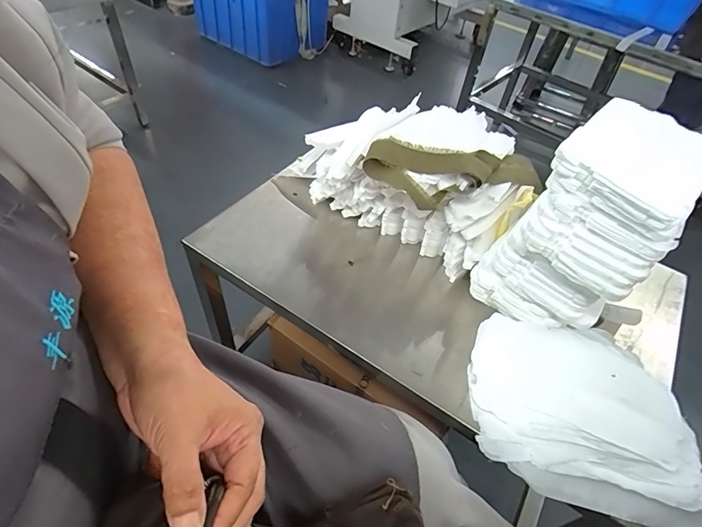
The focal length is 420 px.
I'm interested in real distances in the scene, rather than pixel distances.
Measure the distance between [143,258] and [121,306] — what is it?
42mm

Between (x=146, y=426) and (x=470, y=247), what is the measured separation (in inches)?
18.94

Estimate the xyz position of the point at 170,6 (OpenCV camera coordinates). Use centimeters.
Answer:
(-97.9, -139.3, 226.2)

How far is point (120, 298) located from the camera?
0.283 m

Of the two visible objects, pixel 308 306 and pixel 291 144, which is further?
pixel 291 144

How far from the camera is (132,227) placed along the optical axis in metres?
0.316

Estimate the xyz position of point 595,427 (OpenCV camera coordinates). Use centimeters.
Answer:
(27.8, 18.6, 47.5)

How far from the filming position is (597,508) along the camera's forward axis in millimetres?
447

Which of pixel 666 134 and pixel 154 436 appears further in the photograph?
pixel 666 134

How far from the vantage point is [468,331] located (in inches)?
23.25

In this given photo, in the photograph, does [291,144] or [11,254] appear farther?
[291,144]

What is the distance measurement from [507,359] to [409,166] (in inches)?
11.71

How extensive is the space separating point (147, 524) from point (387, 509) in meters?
0.156

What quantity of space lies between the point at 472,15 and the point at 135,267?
8.317 ft

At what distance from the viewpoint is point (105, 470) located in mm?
250

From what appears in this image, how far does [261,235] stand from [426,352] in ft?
1.052

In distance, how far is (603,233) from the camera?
43.5 centimetres

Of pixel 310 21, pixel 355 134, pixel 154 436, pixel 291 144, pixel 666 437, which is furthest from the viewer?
pixel 310 21

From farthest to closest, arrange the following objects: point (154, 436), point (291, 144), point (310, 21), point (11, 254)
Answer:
1. point (310, 21)
2. point (291, 144)
3. point (154, 436)
4. point (11, 254)

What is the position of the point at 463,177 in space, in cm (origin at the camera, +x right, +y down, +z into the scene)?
(15.8, -12.1, 58.5)

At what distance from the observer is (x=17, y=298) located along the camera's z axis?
0.185 meters

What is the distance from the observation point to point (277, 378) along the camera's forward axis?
1.266ft

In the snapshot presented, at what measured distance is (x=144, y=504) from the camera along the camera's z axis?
24.7 cm
